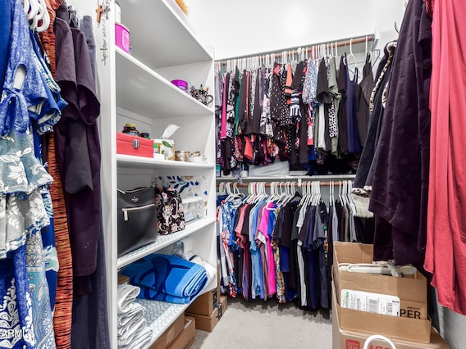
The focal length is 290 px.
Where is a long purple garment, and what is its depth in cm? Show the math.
Location: (79, 148)
Edges: (66, 23), (86, 291)
Size in the image = √((86 - 66)² + (291 - 23)²) = 269 px
Actual size ≈ 88.8 cm
Depth = focal length × actual size / size in the image = 290 × 88.8 / 269 = 95.7 cm
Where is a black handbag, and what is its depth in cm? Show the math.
Location: (136, 219)
Edges: (130, 251), (141, 188)
Size in the image = √((141 - 130)² + (251 - 188)²) = 64 px
Actual size ≈ 28.7 cm
Depth = focal length × actual size / size in the image = 290 × 28.7 / 64 = 130.0 cm
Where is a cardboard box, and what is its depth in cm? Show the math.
Location: (383, 287)
Edges: (333, 256), (429, 338)
Size in the image = √((429 - 333)² + (338 - 256)²) = 126 px
Actual size ≈ 46.6 cm
Depth = focal length × actual size / size in the image = 290 × 46.6 / 126 = 107.3 cm
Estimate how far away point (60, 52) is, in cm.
93.5
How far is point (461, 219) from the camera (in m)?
0.811
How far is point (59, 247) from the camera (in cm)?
92.6
